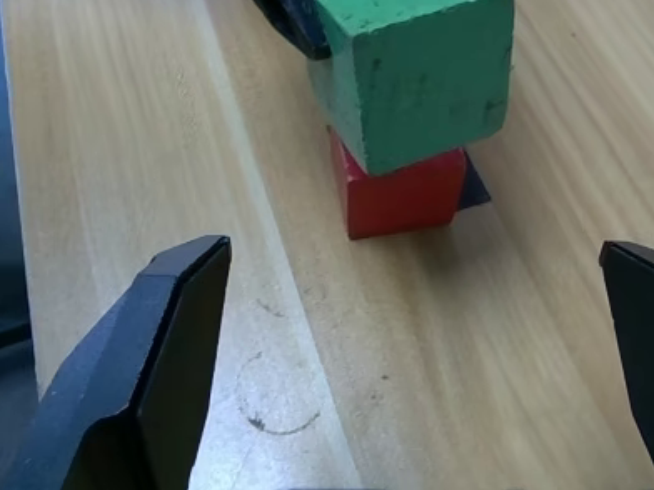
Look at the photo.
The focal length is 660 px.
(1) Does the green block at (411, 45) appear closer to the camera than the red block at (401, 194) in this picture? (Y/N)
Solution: Y
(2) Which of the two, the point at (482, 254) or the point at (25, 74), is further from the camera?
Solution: the point at (25, 74)
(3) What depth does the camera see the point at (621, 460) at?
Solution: 7.9 in
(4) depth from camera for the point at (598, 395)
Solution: 8.3 in
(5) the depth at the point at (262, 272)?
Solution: 9.4 in
